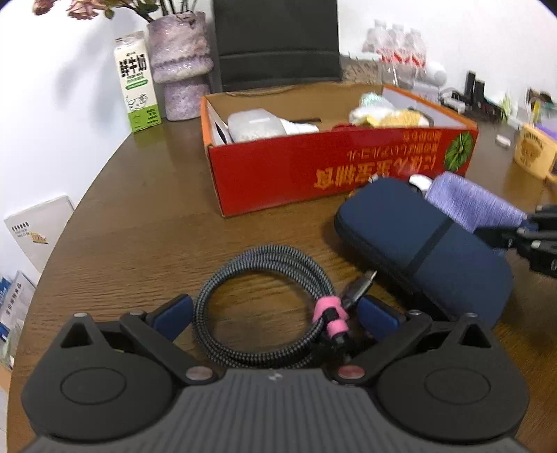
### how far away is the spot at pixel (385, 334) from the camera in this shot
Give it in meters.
0.105

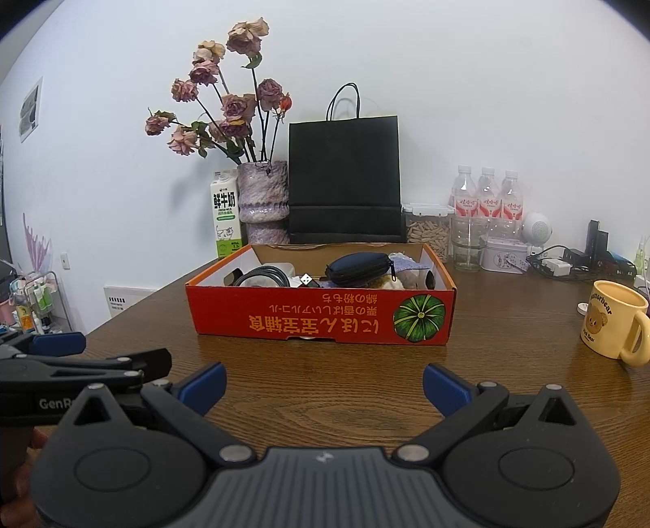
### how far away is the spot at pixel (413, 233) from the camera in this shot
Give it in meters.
0.639

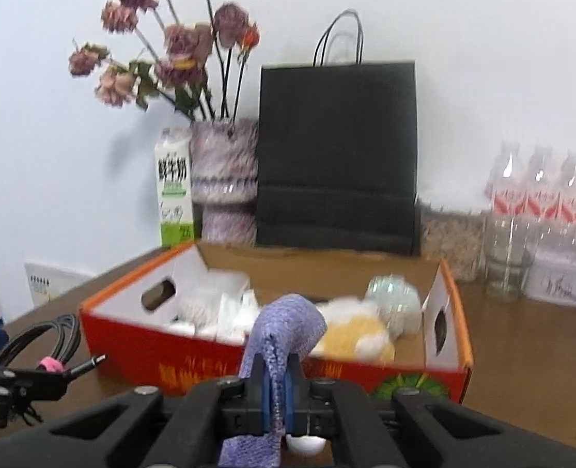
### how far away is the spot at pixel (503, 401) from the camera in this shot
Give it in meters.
0.282

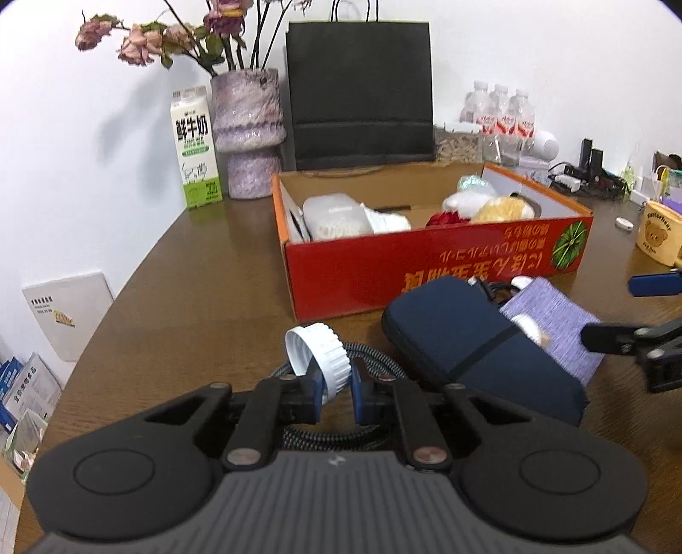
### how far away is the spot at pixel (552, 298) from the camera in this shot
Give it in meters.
0.242

